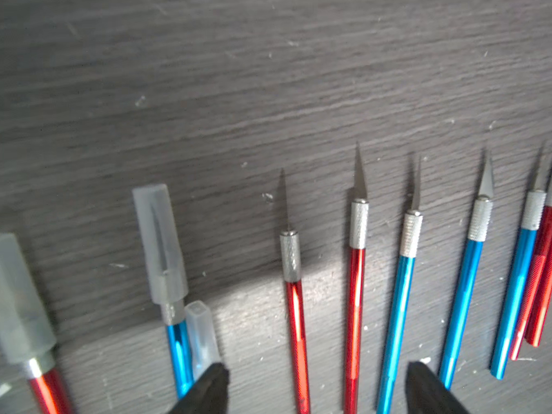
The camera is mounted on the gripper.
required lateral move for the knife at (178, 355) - Left
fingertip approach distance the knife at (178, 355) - 13 mm
